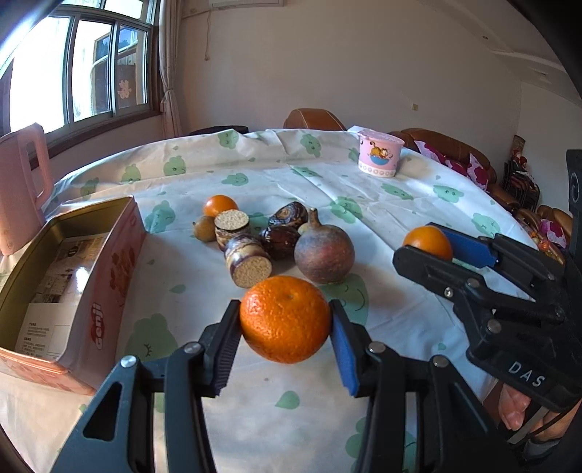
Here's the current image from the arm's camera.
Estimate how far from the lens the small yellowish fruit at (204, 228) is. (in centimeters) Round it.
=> approx. 20cm
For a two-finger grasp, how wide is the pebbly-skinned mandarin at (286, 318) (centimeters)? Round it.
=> approx. 4cm
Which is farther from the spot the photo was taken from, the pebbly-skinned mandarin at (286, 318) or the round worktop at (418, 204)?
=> the round worktop
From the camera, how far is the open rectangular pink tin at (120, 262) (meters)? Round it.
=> approx. 0.15m
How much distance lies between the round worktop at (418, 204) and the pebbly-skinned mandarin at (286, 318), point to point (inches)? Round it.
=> approx. 13in
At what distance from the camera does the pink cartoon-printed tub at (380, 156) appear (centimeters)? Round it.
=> approx. 39cm
